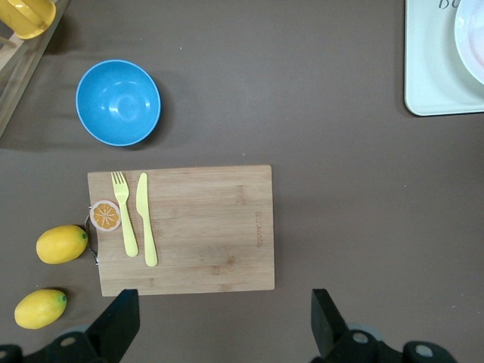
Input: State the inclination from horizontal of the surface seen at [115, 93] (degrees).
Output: 22°
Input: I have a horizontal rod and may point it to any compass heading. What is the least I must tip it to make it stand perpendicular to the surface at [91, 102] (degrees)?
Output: 39°
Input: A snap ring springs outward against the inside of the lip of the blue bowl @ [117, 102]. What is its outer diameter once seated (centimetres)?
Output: 12 cm
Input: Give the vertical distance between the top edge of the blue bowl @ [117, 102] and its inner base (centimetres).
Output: 4 cm
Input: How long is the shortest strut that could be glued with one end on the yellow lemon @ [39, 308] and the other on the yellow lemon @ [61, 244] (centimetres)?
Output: 6 cm
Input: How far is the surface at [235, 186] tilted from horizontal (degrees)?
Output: 0°
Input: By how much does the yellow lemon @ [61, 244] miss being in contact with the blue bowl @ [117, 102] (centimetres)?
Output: 16 cm
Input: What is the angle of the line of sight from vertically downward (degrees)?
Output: 7°
